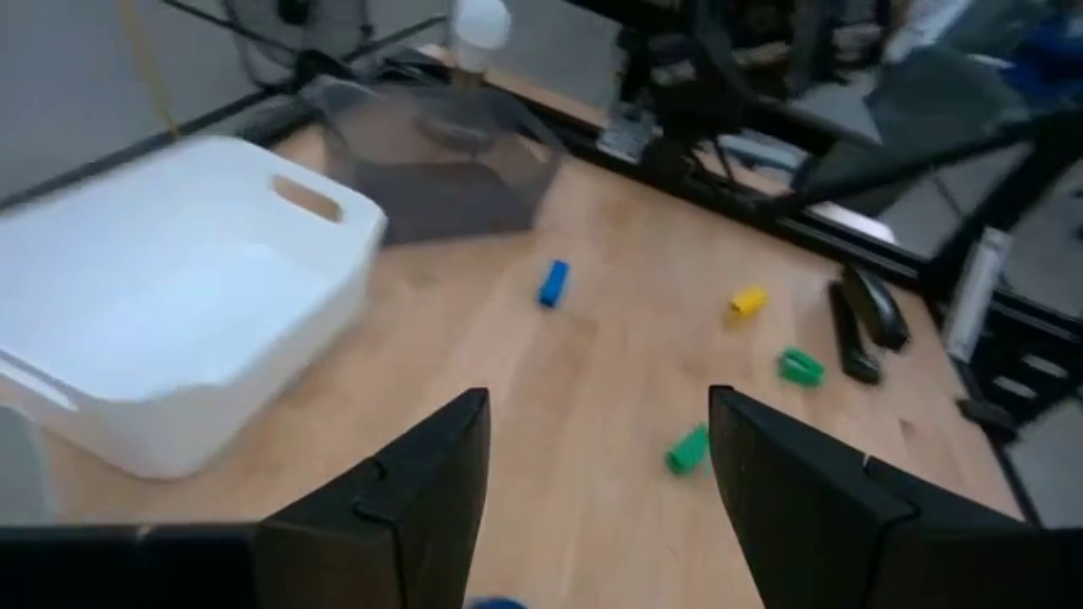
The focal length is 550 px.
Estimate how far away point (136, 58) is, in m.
2.16
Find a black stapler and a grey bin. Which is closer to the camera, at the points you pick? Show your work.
Black stapler: at (863, 303), depth ≈ 53.5 cm
Grey bin: at (442, 149), depth ≈ 59.8 cm
Compare the depths: 53.5 < 59.8
Closer to the camera: black stapler
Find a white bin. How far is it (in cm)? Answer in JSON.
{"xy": [181, 285], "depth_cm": 36.6}
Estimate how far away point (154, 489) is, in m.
0.27
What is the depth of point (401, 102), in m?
0.58
